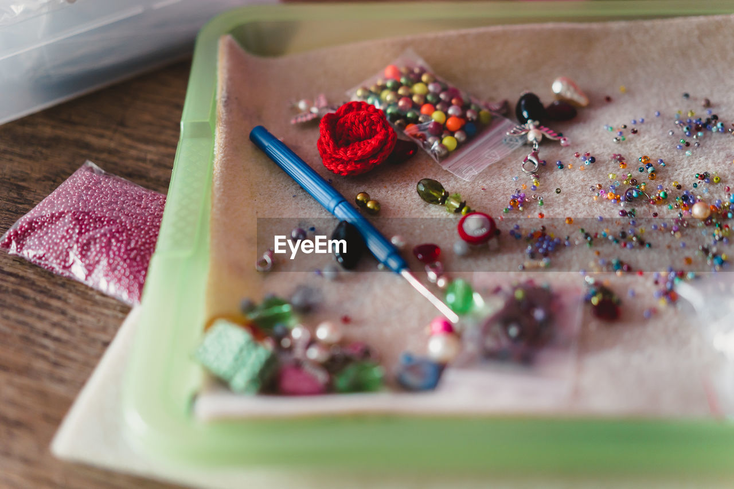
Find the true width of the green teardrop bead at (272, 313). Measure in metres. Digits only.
0.010
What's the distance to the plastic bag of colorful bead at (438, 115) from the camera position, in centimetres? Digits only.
35.9
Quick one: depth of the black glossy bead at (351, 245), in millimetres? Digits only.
309
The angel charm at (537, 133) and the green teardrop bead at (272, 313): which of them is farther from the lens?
angel charm
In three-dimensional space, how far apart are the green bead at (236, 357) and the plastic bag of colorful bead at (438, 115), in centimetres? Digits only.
14.3
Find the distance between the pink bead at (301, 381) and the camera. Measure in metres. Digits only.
0.273
